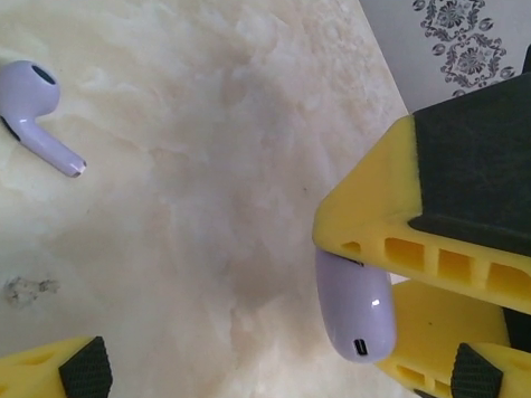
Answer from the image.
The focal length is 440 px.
The horizontal direction the lilac round case located at 353,290 must move in the image to reach the pink earbud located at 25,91 is left.
The answer for where the lilac round case located at 353,290 is vertically in the image relative to the pink earbud is down.
